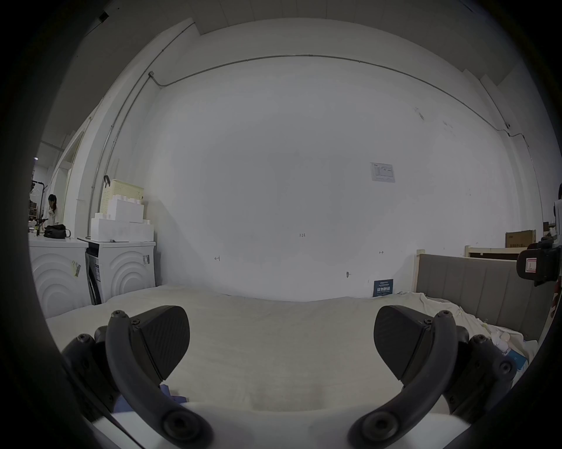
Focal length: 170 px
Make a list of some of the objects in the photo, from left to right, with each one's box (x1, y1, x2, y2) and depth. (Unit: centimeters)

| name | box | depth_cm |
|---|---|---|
| white paper notice | [371, 163, 395, 183] | 113.8 |
| blue sign card | [373, 279, 393, 297] | 106.6 |

